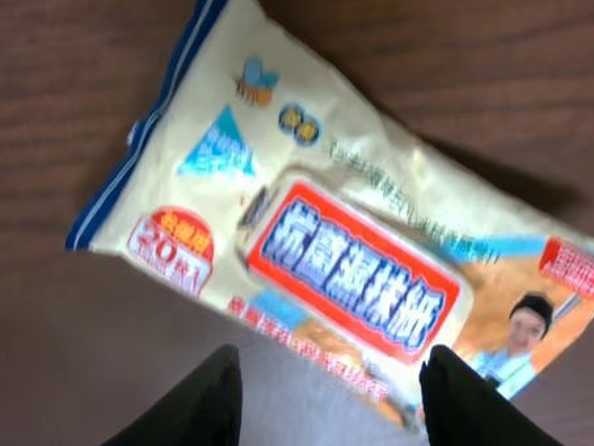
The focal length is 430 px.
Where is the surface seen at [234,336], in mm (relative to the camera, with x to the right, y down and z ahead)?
(-32, 58, 221)

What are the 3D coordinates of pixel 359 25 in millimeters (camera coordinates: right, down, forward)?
(29, -91, 193)

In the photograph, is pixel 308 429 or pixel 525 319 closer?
pixel 525 319

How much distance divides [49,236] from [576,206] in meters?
0.261

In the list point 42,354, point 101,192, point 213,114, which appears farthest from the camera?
point 42,354

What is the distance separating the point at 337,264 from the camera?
0.176 metres

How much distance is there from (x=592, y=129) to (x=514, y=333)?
11.0 cm

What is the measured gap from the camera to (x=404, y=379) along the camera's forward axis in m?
0.184

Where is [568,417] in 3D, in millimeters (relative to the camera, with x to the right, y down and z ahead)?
(153, 110, 228)

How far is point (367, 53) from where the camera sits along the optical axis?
0.195 meters

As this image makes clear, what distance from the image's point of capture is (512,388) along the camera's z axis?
186 millimetres

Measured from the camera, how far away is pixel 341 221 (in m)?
0.174

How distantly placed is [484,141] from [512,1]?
6.5 centimetres

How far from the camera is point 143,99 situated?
20.0cm

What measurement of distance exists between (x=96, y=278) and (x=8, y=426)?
0.310 feet

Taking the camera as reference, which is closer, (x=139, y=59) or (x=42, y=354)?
(x=139, y=59)

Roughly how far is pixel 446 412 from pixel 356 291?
11.2cm

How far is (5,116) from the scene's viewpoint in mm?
203

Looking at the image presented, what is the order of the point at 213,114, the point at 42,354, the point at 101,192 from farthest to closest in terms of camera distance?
1. the point at 42,354
2. the point at 101,192
3. the point at 213,114

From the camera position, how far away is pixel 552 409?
8.92 inches

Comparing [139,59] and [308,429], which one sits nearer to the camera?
[139,59]

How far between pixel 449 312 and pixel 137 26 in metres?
0.186

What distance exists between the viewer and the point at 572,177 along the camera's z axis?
0.203 m
